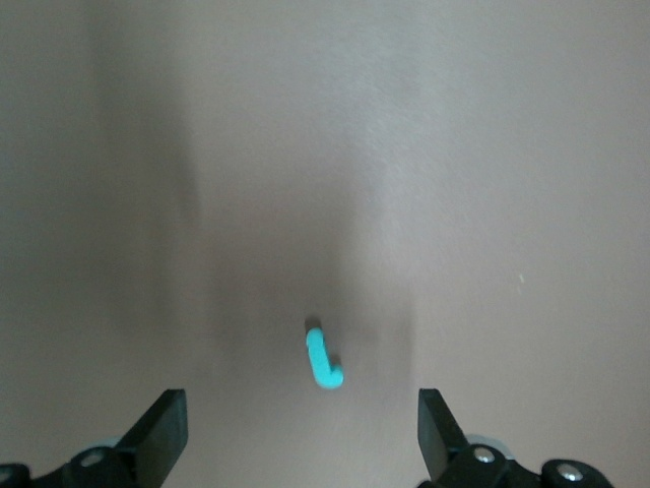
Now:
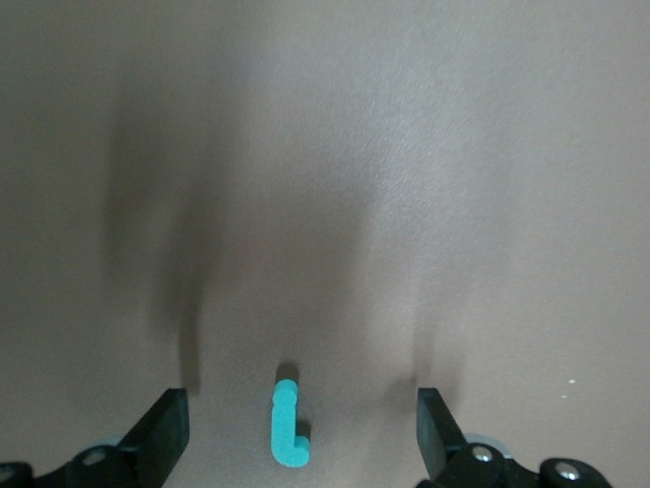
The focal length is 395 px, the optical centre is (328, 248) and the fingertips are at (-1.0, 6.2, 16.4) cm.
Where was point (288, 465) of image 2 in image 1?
[329, 386]
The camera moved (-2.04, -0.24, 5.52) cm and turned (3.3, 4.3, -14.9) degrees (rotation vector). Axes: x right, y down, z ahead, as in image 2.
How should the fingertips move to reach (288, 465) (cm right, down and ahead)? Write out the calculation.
In image 1: (329, 386)
Lens distortion: small
Corrected for the turn = (329, 386) rotated by (-3.3, -4.3, 14.9) degrees = (260, 404)
Parallax in y = 404 − 465 = -61 px
Pixels from centre = 404 − 248 = 156 px
Depth = (focal length × move down − pixels from centre × move ahead) ÷ parallax = (395 × (-0.24) − 156 × 5.52) ÷ (-61) = (-94.8 − 861.12) ÷ (-61) = -955.92 ÷ (-61) = 15.7 cm
Right of the camera = (x − centre x) × depth ÷ focal length = (288 − 328) × 15.7 ÷ 395 = -1.6 cm
Down from the camera = (y − centre y) × depth ÷ focal length = (465 − 248) × 15.7 ÷ 395 = 8.6 cm
From the fingertips = (right, down, depth) − fingertips = (-1.6, 8.6, 15.7) − (-1.0, 6.2, 16.4) = (-0.6, 2.4, -0.7) cm
Would closing now pinch that exact spot? no
